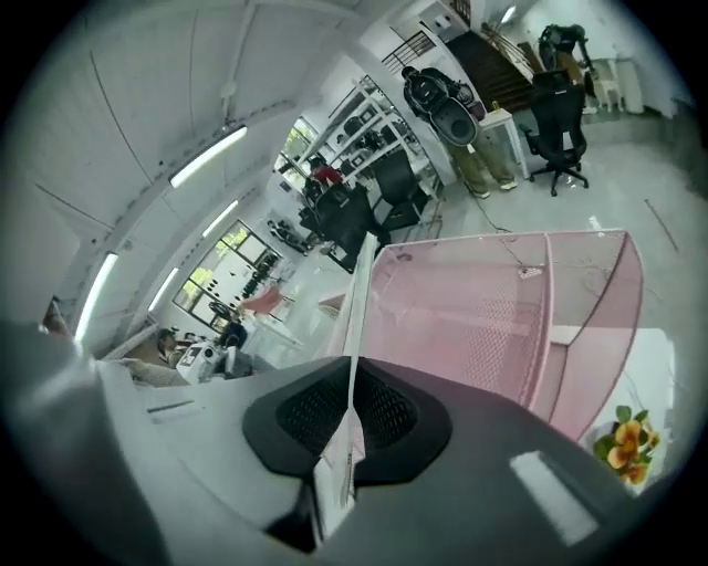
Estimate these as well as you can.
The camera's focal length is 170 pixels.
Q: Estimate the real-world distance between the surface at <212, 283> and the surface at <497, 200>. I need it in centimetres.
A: Straight line: 697.0 centimetres.
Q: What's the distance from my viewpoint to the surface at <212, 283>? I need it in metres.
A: 4.435 metres, roughly.
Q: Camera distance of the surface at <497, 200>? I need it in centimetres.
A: 145.4 centimetres.
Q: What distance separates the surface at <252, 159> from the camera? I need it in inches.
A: That's 127.5 inches.
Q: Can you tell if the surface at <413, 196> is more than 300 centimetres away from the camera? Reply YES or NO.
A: NO.
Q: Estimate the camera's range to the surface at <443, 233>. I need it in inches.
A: Around 69.7 inches.
